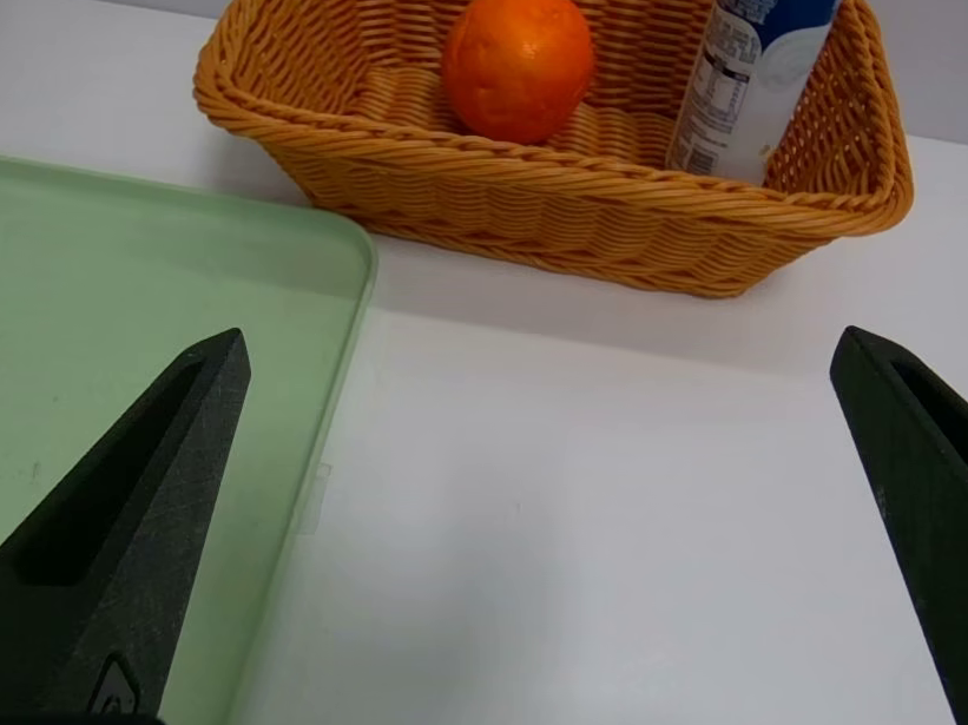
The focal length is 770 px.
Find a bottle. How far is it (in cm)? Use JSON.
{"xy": [772, 28], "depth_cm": 30.2}
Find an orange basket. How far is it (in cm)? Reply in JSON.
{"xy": [316, 78], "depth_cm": 39.3}
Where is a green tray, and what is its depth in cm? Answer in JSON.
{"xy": [27, 278], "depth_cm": 34.7}
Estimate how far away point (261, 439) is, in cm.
31.1
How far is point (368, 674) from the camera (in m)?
0.264
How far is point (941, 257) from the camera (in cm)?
40.6
